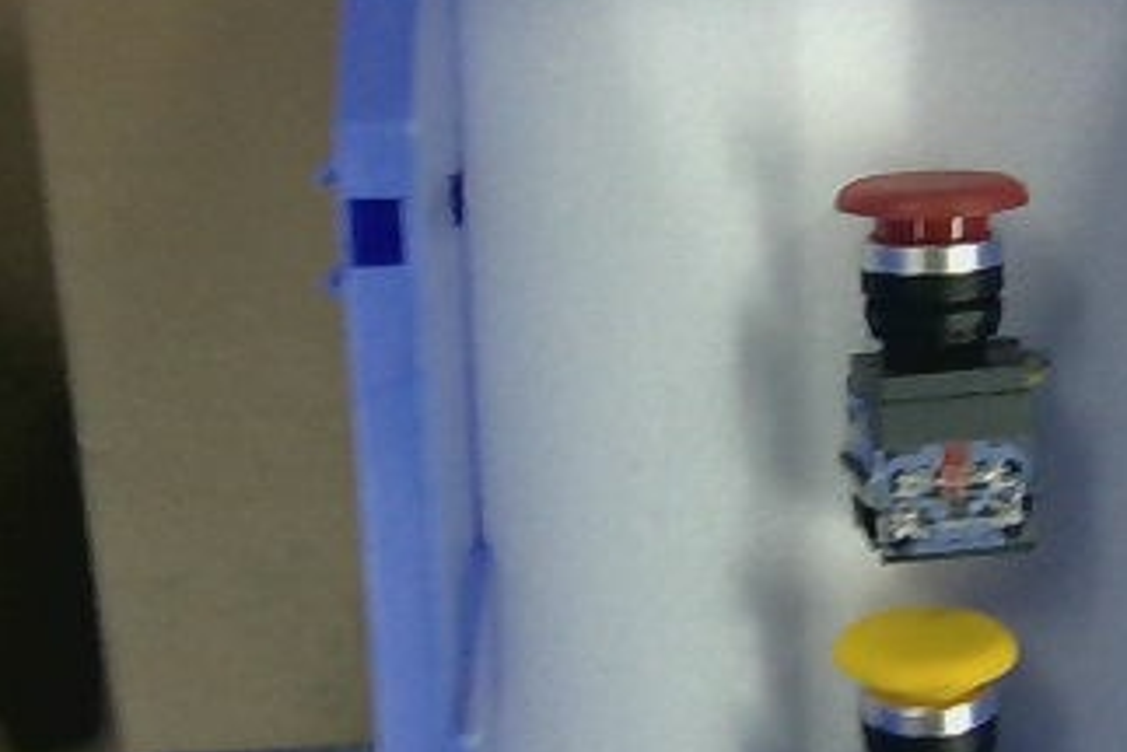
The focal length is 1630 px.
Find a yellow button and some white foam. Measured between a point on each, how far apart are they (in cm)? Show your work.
Yellow button: pixel (925, 659), depth ≈ 34.1 cm
White foam: pixel (684, 82), depth ≈ 34.5 cm
Difference in the image plane ≈ 13.2 cm
Depth difference = 34.5 - 34.1 = 0.4 cm
Straight-line distance = √(difference in the image plane² + depth difference²) = √(13.2² + 0.4²) = 13.2 cm
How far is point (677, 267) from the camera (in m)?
0.35
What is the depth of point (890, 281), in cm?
32.3
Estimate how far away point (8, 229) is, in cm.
37.5
